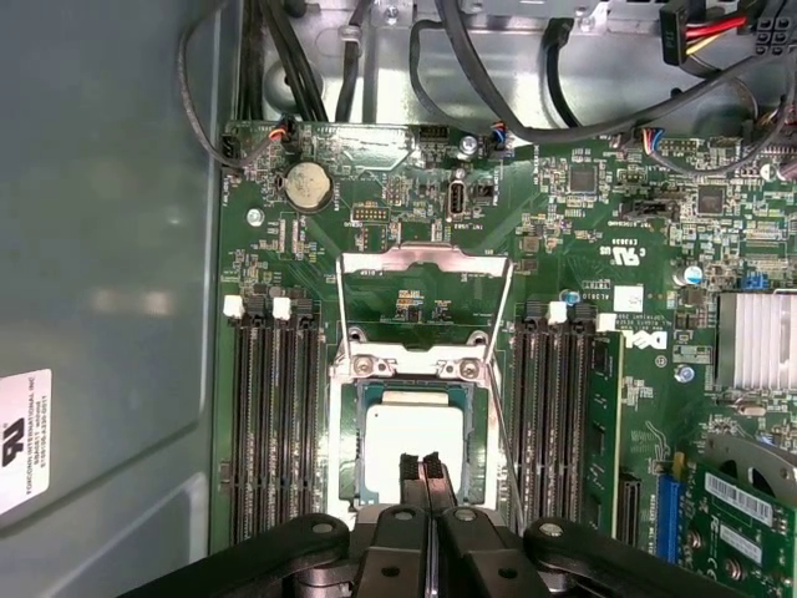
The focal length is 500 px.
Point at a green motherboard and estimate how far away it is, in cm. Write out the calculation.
Position in the image: (618, 243)
Opposite edges: (218, 333), (717, 354)
Size in pixels = sqrt((717 - 218)^2 + (354 - 333)^2) = 499 px
Actual size ≈ 22.6 cm
Depth = focal length * actual size / size in pixels = 500 * 22.6 / 499 = 22.6 cm
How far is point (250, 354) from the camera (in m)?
0.221
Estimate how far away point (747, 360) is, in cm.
21.1
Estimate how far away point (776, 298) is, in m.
0.213
